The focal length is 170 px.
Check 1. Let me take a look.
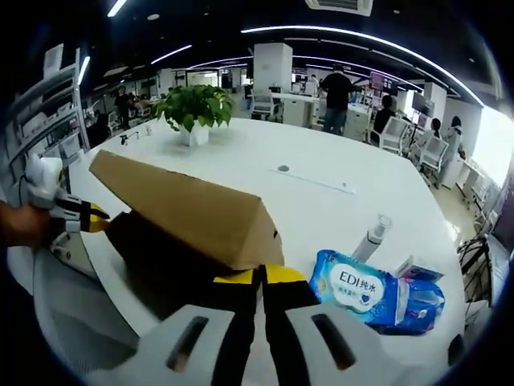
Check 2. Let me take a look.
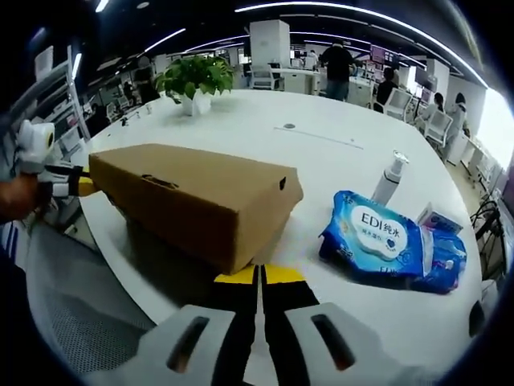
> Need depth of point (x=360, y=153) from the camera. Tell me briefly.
16 in or so.
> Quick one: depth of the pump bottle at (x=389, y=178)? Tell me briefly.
Roughly 8 in from the viewpoint.
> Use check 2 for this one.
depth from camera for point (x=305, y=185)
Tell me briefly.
About 13 in from the camera.
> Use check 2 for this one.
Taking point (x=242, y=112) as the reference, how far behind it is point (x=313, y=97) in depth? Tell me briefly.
7 in more distance.
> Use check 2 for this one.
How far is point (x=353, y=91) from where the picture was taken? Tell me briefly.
I'd say 85 in.
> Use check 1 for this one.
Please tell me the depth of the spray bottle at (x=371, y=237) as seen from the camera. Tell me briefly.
I'd estimate 9 in.
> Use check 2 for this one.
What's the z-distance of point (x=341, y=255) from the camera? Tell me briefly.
That's 7 in.
